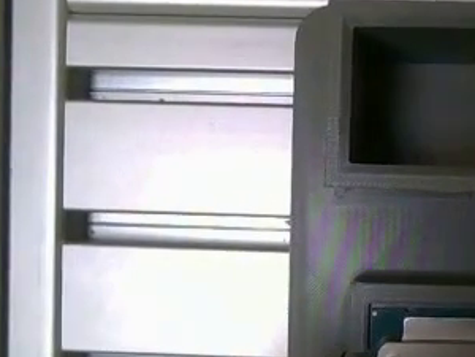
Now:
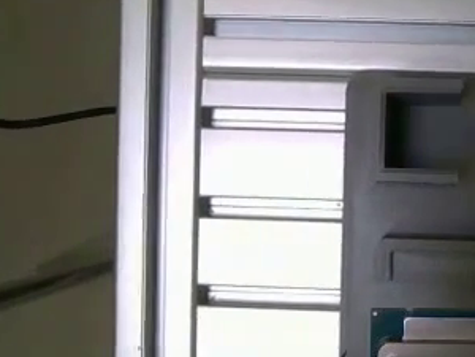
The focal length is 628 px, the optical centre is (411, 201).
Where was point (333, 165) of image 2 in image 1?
[276, 162]
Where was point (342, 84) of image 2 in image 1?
[290, 31]
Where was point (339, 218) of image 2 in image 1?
[286, 244]
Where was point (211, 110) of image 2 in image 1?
[85, 73]
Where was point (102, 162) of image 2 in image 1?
hidden
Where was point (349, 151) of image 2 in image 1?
[300, 138]
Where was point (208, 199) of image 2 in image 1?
[85, 214]
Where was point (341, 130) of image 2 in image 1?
[288, 105]
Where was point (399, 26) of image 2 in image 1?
out of view
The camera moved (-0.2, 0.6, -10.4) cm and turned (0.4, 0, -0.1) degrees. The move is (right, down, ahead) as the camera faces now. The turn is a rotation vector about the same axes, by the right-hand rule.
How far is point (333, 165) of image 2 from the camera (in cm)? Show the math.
Same point in image 1: (276, 162)
Lens distortion: small
Corrected for the turn = (276, 162) rotated by (-0.4, 0, 0.1) degrees = (276, 166)
Disparity in x = 276 - 333 = -57 px
Pixels from centre = 276 - 411 = -135 px
Depth = (focal length * move right - pixels from centre * move ahead) / disparity = (628 * (-0.2) - (-135) * (-10.4)) / (-57) = (-125.6 - 1404) / (-57) = -1529.6 / (-57) = 26.8 cm
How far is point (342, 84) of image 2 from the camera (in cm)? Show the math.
Same point in image 1: (290, 31)
Lens distortion: small
Corrected for the turn = (290, 31) rotated by (-0.4, 0, 0.1) degrees = (291, 35)
Disparity in x = 291 - 342 = -51 px
Pixels from centre = 291 - 411 = -120 px
Depth = (focal length * move right - pixels from centre * move ahead) / disparity = (628 * (-0.2) - (-120) * (-10.4)) / (-51) = (-125.6 - 1248) / (-51) = -1373.6 / (-51) = 26.9 cm
